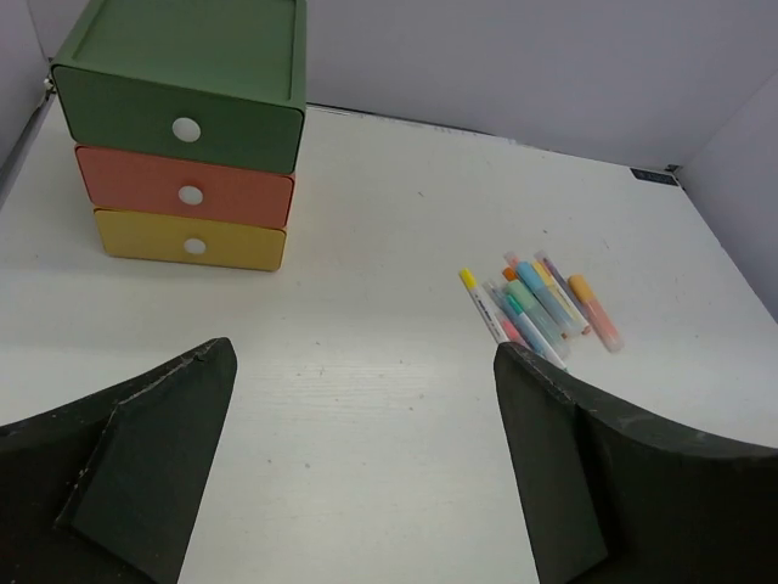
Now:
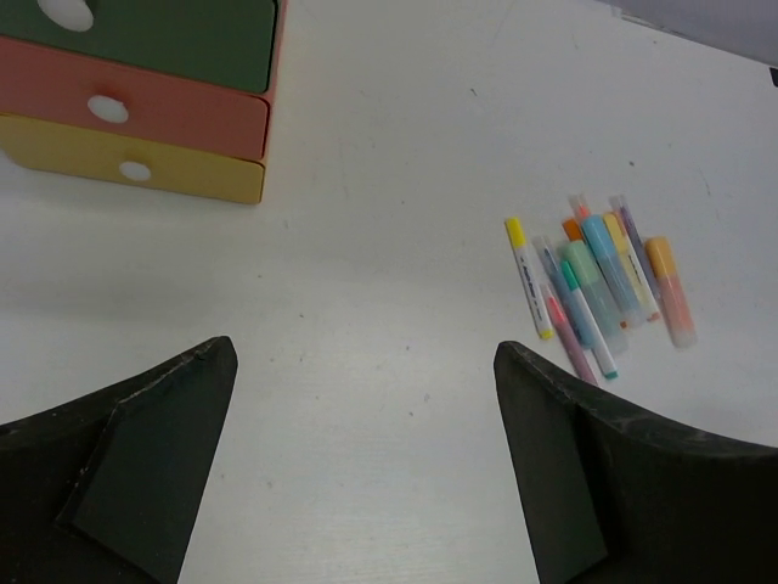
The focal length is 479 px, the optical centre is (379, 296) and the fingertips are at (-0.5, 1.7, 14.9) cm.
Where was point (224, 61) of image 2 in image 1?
[268, 154]
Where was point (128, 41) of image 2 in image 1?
[215, 146]
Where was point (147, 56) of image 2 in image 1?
[224, 155]
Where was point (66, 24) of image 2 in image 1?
[185, 137]
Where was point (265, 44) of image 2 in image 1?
[295, 139]
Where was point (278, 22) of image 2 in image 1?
[303, 127]
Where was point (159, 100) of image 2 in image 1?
[224, 186]
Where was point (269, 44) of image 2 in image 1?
[296, 140]
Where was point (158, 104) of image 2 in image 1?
[223, 188]
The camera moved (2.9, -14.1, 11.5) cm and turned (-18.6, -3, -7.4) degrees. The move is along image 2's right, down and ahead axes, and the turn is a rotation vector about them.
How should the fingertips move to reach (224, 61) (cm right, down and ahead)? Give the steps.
Same point in image 1: (268, 154)
Lens distortion: small
Without the rotation = (268, 154) rotated by (18.6, 3, 7.4) degrees = (311, -52)
Shift in y = -52 - 61 = -113 px
Pixels from centre = -52 - 296 = -348 px
Depth = (focal length * move down - pixels from centre * move ahead) / shift = (479 * (-14.1) - (-348) * 11.5) / (-113) = (-6753.9 - (-4002)) / (-113) = -2751.9 / (-113) = 24.4 cm
Right of the camera: about -8.0 cm
Down from the camera: about -12.1 cm
Offset = (right, down, depth) - fingertips = (-8.0, -12.1, 24.4) - (-0.5, 1.7, 14.9) = (-7.5, -13.8, 9.5) cm
Between the fingers? no
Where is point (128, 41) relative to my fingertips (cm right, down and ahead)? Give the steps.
Same point in image 1: (215, 146)
Lens distortion: small
Without the rotation = (215, 146) rotated by (18.6, 3, 7.4) degrees = (250, -70)
Shift in x = 250 - 128 = 122 px
Pixels from centre = 250 - 379 = -129 px
Depth = (focal length * move right - pixels from centre * move ahead) / shift = (479 * 2.9 - (-129) * 11.5) / 122 = (1389.1 - (-1483.5)) / 122 = 2872.6 / 122 = 23.5 cm
Right of the camera: about -12.5 cm
Down from the camera: about -12.7 cm
Offset = (right, down, depth) - fingertips = (-12.5, -12.7, 23.5) - (-0.5, 1.7, 14.9) = (-12.0, -14.4, 8.6) cm
Between the fingers? no
